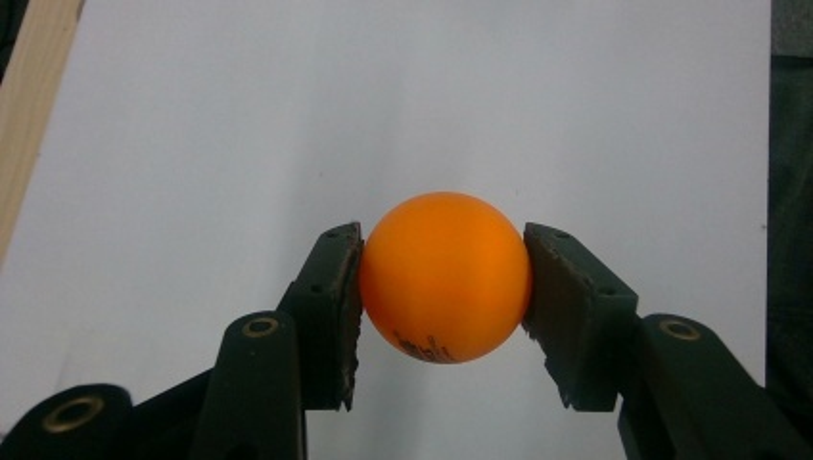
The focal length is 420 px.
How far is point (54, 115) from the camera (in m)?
0.342
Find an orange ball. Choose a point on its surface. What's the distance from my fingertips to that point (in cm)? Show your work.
Where the fingertips would meet: pixel (442, 257), depth ~ 11.4 cm
Orange ball: pixel (443, 273), depth ~ 7.5 cm
Forward = object depth - fingertip depth = 7.5 - 11.4 = -3.9 cm
Right of the fingertips ~ -0.3 cm
Down from the fingertips ~ 0.0 cm
Total distance = sqrt(forward**2 + right**2 + down**2) = sqrt((-3.9)**2 + (-0.3)**2 + 0.0**2) = 3.9 cm
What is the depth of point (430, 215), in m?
0.083
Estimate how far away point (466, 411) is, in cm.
23.6
